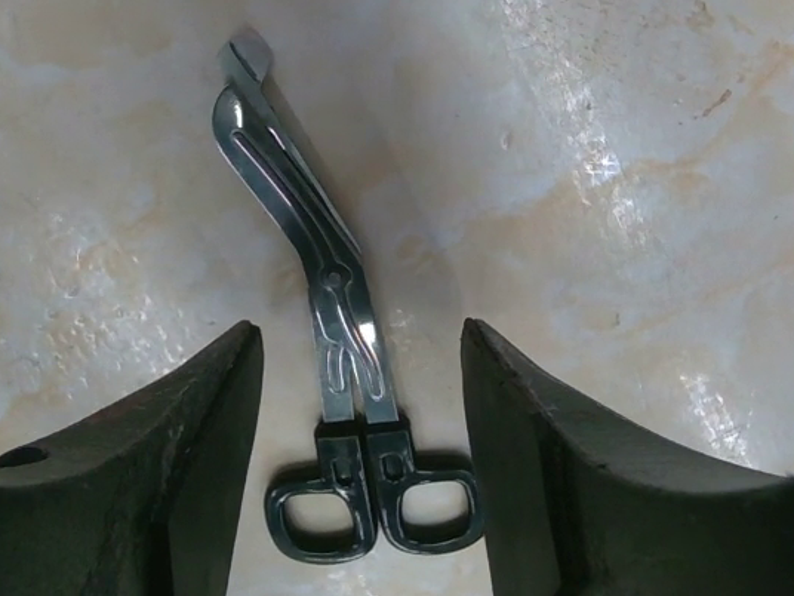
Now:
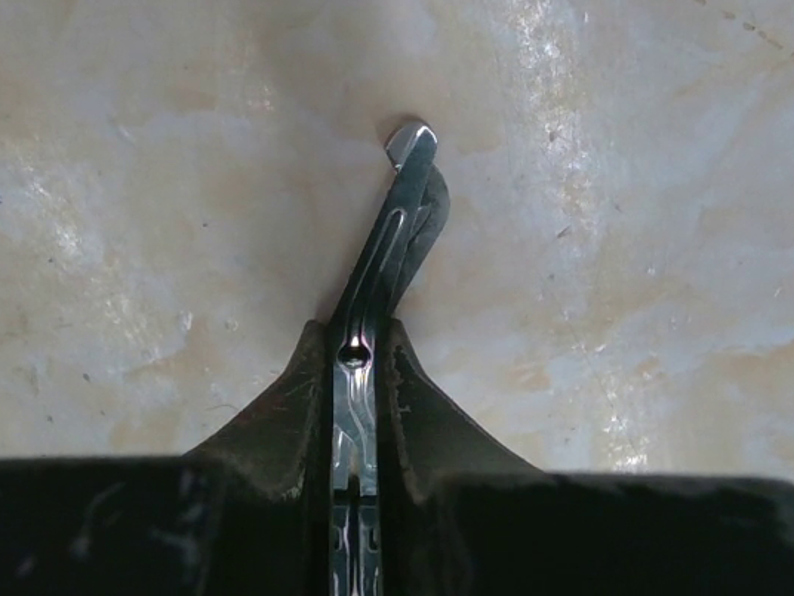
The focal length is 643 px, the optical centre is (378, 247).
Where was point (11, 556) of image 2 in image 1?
on the gripper
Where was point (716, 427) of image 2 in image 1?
[509, 304]
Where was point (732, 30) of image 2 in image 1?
out of view
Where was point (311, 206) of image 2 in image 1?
[24, 139]
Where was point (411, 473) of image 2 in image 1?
on the gripper
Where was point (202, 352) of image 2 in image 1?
out of view
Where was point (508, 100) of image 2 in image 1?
out of view
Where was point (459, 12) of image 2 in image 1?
out of view
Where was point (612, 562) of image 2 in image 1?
on the gripper
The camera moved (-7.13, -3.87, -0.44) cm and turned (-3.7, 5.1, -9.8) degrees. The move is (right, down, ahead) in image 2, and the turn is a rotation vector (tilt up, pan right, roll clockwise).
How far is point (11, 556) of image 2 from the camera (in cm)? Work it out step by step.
Match in image 1: it moves with the camera, so can't triangulate
Depth by eye ≈ 3.0 cm
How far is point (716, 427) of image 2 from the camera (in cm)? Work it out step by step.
Match in image 1: (509, 304)
Lens distortion: small
With the camera's turn undone = (509, 304) rotated by (3.7, -5.1, 9.8) degrees = (442, 278)
Disparity in x = 442 - 716 = -274 px
Pixels from centre = 442 - 378 = 64 px
Depth = (focal length · move right - pixels from centre · move ahead) / disparity = (643 · (-7.13) - 64 · (-0.44)) / (-274) = (-4584.59 - (-28.16)) / (-274) = -4556.43 / (-274) = 16.6 cm
